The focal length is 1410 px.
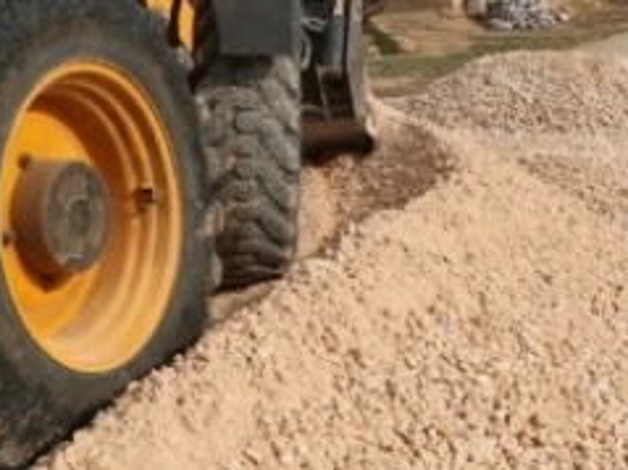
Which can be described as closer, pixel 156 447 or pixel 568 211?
pixel 156 447

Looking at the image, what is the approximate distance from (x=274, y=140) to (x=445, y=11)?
20.1 metres

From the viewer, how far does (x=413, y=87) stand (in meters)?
13.6

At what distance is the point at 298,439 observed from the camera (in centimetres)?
383

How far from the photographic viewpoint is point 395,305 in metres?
4.63

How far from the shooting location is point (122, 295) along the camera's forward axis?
4.03 meters

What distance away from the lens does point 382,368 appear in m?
4.28

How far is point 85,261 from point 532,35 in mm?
19958

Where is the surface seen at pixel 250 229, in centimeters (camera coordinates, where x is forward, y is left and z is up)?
(486, 21, 2)

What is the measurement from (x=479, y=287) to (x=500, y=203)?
114cm

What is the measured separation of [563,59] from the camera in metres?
10.3

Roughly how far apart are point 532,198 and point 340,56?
1102 mm

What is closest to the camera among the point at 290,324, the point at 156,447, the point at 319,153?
the point at 156,447

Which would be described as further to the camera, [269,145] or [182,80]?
[269,145]

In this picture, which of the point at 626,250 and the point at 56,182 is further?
the point at 626,250

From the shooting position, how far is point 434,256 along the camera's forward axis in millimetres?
5145

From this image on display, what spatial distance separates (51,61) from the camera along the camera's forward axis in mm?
3519

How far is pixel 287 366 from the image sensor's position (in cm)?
406

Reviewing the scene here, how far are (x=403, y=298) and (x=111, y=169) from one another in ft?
3.81

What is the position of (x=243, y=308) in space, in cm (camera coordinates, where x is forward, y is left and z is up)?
(445, 22, -23)

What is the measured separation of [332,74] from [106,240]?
9.33ft

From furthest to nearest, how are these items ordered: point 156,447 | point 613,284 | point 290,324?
point 613,284 > point 290,324 > point 156,447

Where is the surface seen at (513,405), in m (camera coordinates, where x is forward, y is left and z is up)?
(4.35, -0.62, -0.53)
